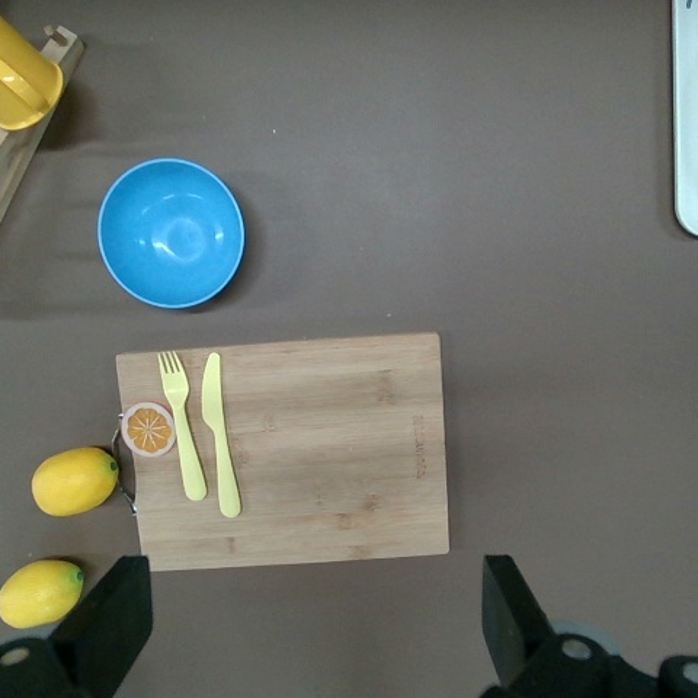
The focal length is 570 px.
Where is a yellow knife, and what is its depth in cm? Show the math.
Position in the image: (220, 434)
Edge pixels: (207, 359), (230, 517)
Size in pixels = √((230 - 207)² + (517 - 359)²) = 160 px
Real size ≈ 16.8 cm
Distance = focal length × real size / size in pixels = 570 × 16.8 / 160 = 59.9 cm
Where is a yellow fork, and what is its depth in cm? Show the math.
Position in the image: (185, 425)
Edge pixels: (168, 352), (198, 501)
Size in pixels = √((198 - 168)² + (501 - 352)²) = 152 px
Real size ≈ 15.7 cm
Distance = focal length × real size / size in pixels = 570 × 15.7 / 152 = 58.9 cm
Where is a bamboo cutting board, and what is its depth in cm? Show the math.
Position in the image: (322, 452)
Edge pixels: (133, 464), (444, 442)
Size in pixels = √((444 - 133)² + (464 - 442)²) = 312 px
Real size ≈ 32.4 cm
Distance = focal length × real size / size in pixels = 570 × 32.4 / 312 = 59.2 cm
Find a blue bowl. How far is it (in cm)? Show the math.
Position in the image: (172, 234)
Edge pixels: (170, 159), (170, 309)
Size in pixels = 309 - 159 = 150 px
Real size ≈ 13.8 cm
Distance = focal length × real size / size in pixels = 570 × 13.8 / 150 = 52.4 cm
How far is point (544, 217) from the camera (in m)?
0.565
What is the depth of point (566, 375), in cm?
58.6
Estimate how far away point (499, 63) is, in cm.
54.6
